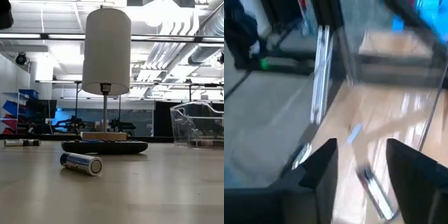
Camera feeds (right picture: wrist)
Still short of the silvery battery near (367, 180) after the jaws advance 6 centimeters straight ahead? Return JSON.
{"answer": true}

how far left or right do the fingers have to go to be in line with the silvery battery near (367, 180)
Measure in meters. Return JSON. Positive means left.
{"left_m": -0.016}

